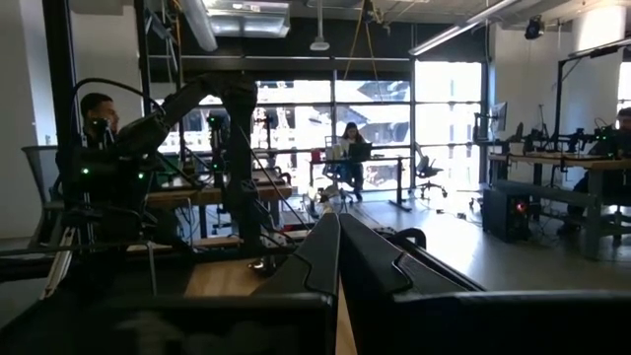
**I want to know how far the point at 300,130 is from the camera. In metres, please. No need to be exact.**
The camera is 4.61 metres from the point at 300,130.

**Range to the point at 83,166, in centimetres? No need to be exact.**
The point at 83,166 sits about 51 centimetres away.

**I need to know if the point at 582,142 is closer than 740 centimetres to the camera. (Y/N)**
Y

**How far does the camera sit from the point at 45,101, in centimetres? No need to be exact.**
307 centimetres.

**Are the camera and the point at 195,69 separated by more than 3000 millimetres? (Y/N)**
Y

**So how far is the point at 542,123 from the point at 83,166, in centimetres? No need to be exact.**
Somewhere around 536 centimetres.

